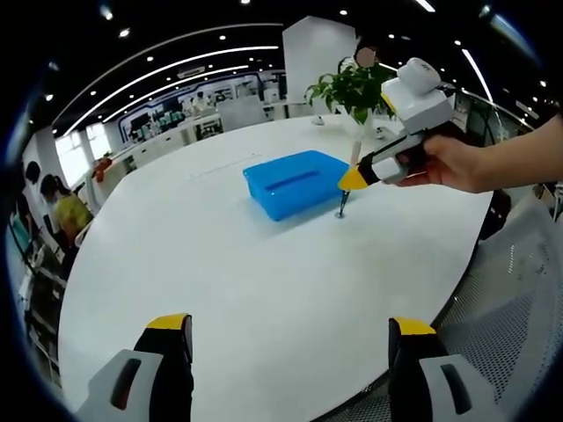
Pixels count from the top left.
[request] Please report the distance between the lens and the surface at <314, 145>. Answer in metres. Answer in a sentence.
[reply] The range from the camera to the surface at <314, 145> is 0.57 metres.
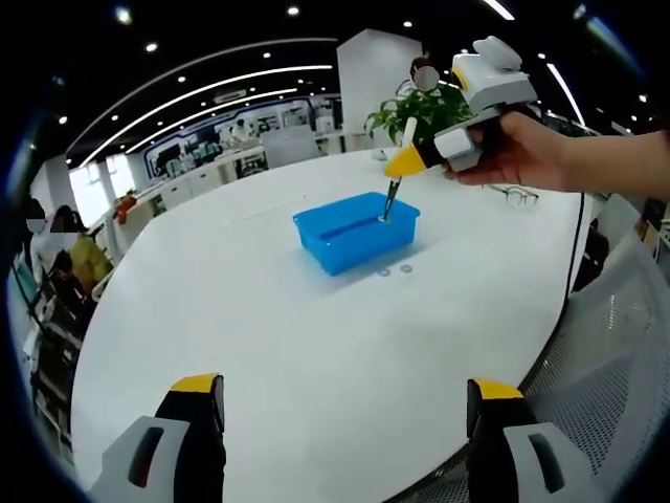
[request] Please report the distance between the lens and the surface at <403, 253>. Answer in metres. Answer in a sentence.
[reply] The range from the camera to the surface at <403, 253> is 0.33 metres.
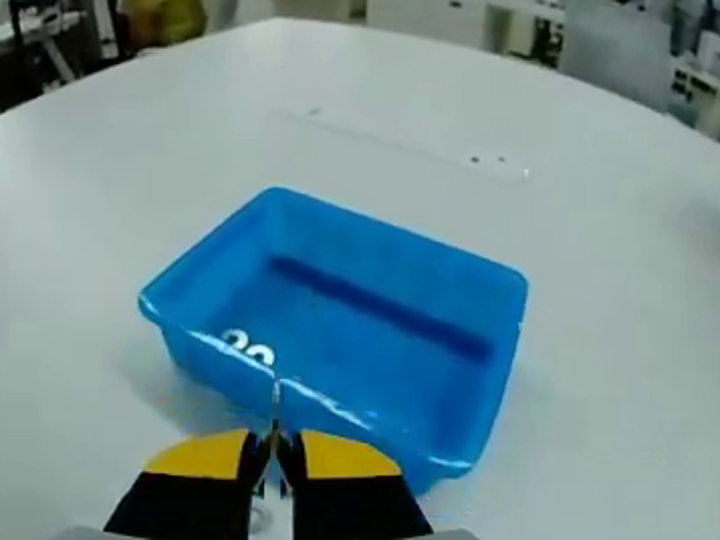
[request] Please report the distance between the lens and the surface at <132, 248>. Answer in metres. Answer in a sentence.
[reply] The range from the camera to the surface at <132, 248> is 0.28 metres.
